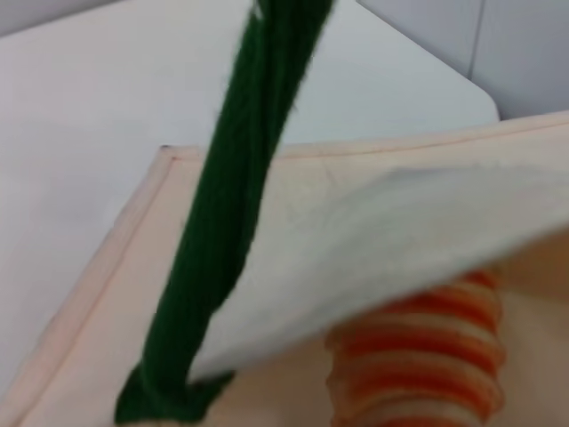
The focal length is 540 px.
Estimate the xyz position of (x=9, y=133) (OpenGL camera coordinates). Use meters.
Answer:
(-0.228, 0.066, -0.442)

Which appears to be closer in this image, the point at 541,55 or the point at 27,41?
the point at 541,55

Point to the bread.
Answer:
(428, 365)

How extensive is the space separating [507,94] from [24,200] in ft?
1.214

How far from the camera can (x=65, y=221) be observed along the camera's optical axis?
36.6cm

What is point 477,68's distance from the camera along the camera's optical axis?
441mm

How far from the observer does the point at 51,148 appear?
0.421 metres

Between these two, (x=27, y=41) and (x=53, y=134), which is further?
(x=27, y=41)

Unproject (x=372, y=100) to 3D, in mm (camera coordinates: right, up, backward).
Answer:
(67, 93, -436)

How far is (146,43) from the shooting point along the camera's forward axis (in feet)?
1.703

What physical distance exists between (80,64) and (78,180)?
0.518ft

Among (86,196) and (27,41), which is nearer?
(86,196)

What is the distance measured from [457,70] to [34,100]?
363 mm

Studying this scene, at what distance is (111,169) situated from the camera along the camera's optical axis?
0.394m

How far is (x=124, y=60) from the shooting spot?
49.4cm

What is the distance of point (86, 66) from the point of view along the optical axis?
49.2 cm

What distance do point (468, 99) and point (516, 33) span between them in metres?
0.057

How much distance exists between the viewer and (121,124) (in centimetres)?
42.9
